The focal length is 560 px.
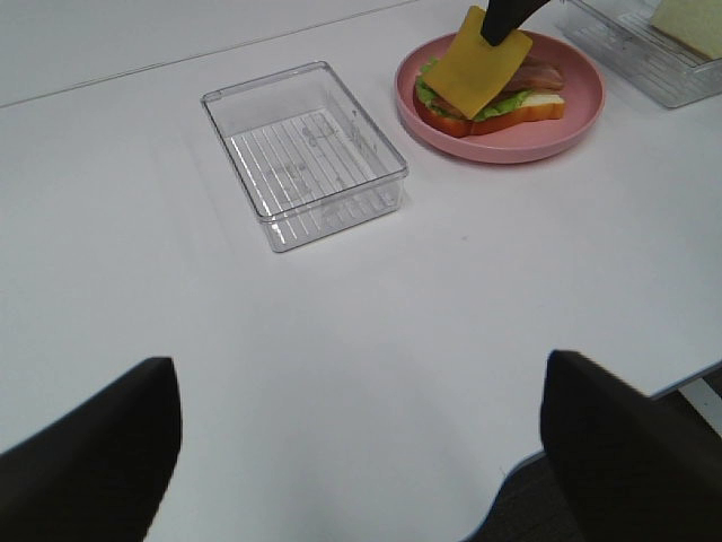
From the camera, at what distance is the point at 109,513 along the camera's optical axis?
0.294 feet

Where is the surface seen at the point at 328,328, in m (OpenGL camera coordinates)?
(-0.023, -0.062, -0.421)

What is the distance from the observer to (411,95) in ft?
1.933

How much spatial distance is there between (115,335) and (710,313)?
1.461 ft

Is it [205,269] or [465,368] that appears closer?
[465,368]

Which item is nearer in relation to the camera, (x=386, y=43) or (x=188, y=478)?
(x=188, y=478)

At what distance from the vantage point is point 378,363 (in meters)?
0.400

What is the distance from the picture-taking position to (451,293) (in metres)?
0.438

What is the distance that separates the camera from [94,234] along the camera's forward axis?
494 mm

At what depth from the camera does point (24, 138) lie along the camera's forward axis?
23.13 inches

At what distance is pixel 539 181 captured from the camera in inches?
20.35

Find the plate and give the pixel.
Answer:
[575, 113]

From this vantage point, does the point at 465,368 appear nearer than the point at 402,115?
Yes

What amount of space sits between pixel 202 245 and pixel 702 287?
404mm

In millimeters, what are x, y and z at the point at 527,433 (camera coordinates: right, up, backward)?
(109, -121, -363)

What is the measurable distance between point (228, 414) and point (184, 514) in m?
0.064

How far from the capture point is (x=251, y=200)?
1.491ft

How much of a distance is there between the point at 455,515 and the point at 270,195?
12.23 inches
